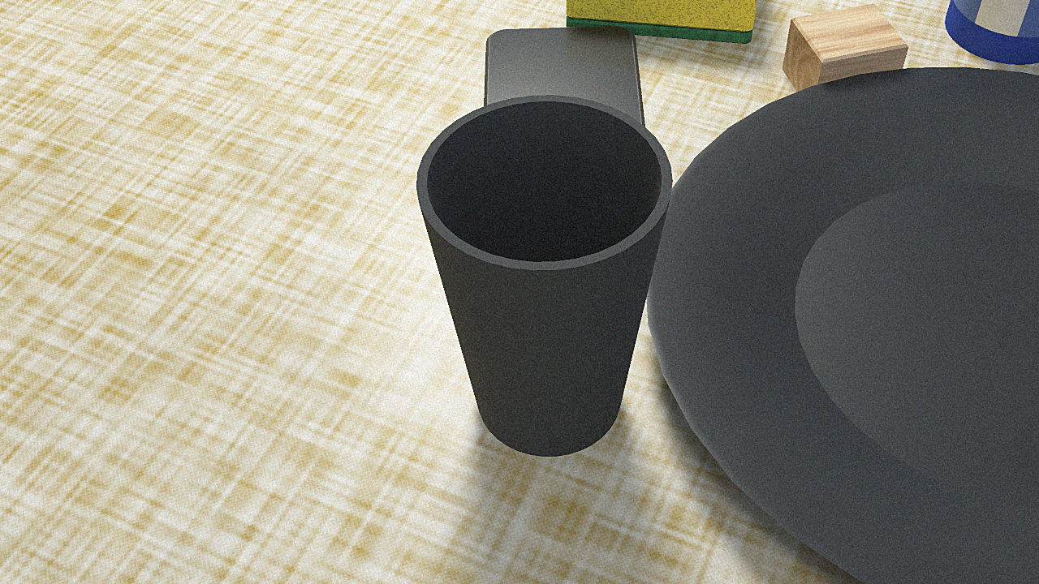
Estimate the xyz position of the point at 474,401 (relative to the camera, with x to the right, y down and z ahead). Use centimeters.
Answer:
(-1.6, 3.9, 39.3)

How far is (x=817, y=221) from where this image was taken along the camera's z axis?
438 millimetres

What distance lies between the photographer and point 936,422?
37.6 cm

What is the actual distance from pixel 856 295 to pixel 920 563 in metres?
0.115

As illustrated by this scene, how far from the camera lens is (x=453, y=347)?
40.9 cm

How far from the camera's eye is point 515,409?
35.5 cm

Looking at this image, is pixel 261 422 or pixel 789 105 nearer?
pixel 261 422

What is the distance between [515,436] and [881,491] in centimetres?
11.7

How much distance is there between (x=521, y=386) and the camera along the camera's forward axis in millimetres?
341

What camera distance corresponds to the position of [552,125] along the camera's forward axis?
34.2cm

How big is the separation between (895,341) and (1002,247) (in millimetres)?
67

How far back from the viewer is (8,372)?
0.409m

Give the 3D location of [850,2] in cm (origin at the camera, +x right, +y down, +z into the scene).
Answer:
(16.0, -14.0, 54.3)

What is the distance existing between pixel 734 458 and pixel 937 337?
0.101m

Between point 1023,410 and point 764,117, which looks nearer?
point 1023,410

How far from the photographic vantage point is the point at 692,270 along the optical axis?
410mm

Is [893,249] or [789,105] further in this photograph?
[789,105]
